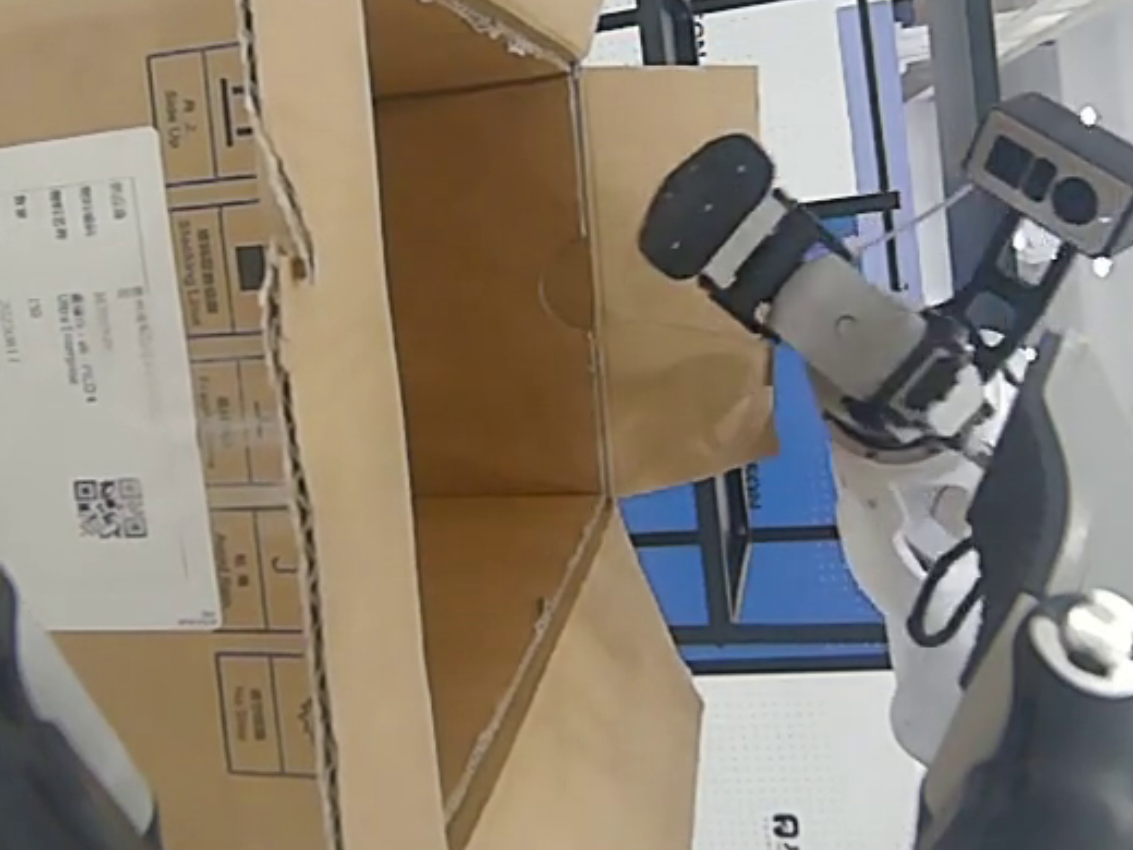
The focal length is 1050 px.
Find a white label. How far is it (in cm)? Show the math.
Position in the image: (40, 245)
Opposite edges: (33, 144), (97, 628)
Size in the image = √((97 − 33)² + (628 − 144)²) = 488 px
Physical size ≈ 12.7 cm
Distance = focal length × physical size ÷ size in the image = 1050 × 12.7 ÷ 488 = 27.3 cm
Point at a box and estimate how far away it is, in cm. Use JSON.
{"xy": [166, 236], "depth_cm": 25.5}
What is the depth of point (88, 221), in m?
0.260
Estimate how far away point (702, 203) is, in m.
0.386
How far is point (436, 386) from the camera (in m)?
0.508
